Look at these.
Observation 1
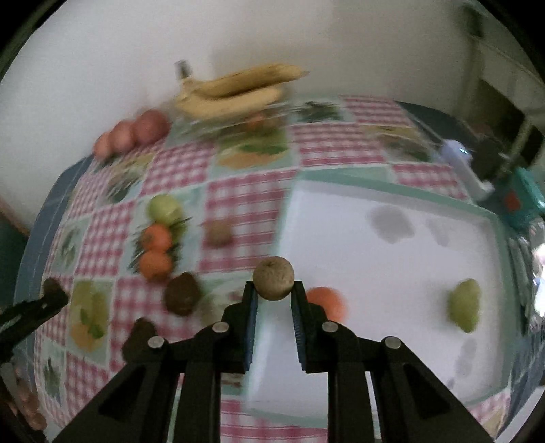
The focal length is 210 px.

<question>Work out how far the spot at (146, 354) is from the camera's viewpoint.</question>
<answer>around 61 mm</answer>
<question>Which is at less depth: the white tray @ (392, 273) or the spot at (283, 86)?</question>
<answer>the white tray @ (392, 273)</answer>
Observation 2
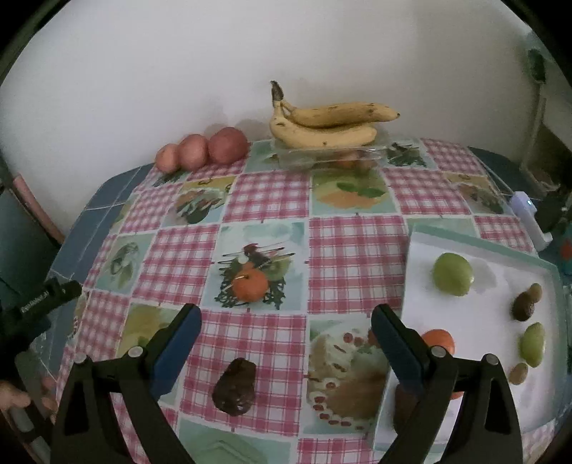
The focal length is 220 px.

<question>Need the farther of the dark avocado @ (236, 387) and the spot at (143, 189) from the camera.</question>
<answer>the spot at (143, 189)</answer>
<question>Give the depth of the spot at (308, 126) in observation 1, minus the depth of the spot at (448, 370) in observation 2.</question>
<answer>261 mm</answer>
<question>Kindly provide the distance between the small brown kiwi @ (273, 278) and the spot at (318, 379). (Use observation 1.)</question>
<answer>around 109 mm</answer>
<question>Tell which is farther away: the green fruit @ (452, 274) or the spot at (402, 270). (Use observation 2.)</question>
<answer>the spot at (402, 270)</answer>
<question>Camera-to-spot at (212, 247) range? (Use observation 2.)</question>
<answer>around 282 mm</answer>
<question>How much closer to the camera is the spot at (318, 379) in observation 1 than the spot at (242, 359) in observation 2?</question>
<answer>38 mm</answer>
